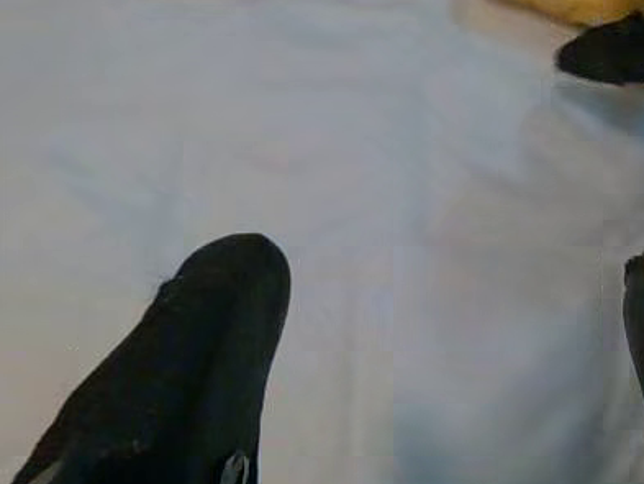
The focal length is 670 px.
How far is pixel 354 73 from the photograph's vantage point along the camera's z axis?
0.354 metres

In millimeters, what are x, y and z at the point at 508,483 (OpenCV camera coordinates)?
(77, 99, 272)

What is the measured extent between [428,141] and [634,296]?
0.773ft

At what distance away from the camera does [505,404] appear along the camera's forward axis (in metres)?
0.276

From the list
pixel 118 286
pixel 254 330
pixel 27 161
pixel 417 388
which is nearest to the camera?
pixel 254 330

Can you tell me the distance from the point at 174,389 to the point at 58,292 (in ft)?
0.902

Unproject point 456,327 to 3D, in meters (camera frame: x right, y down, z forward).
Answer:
(0.058, 0.037, 0.286)

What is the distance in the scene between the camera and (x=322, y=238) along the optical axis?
0.311m

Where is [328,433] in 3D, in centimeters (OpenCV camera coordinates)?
(0.3, 7.7, 27.2)

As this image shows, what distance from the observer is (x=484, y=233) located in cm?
30.2

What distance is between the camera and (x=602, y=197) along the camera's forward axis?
12.11 inches

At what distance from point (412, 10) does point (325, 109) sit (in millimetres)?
80

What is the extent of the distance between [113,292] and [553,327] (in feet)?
0.645

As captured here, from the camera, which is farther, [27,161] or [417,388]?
[27,161]

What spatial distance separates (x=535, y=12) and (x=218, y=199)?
0.632 ft

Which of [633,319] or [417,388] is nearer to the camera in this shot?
[633,319]

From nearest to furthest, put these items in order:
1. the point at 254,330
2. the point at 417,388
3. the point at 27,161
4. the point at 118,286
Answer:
1. the point at 254,330
2. the point at 417,388
3. the point at 118,286
4. the point at 27,161

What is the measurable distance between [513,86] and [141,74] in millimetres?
203

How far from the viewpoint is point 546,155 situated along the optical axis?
31.5 cm

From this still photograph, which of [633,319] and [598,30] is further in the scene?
[598,30]

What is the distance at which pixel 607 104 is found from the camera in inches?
12.62

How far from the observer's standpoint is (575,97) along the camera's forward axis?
0.324 meters

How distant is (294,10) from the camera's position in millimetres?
385
